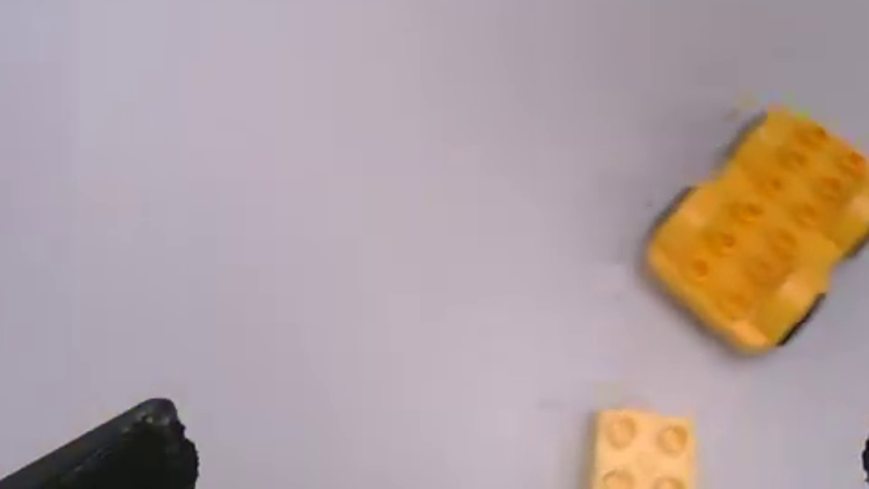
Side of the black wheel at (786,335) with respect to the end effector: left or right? Hmm, right.
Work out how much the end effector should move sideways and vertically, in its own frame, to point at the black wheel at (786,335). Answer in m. It's 0.095 metres right and 0.088 metres down in the gripper's frame.
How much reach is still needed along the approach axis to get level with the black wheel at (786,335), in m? That'd be 0.134 metres.
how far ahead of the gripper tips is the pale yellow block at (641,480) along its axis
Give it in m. 0.086 metres in the pointing direction.
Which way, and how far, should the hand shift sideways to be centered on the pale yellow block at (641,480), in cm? 3.7 centimetres right, approximately.
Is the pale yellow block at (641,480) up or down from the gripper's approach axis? It's down in the gripper's frame.
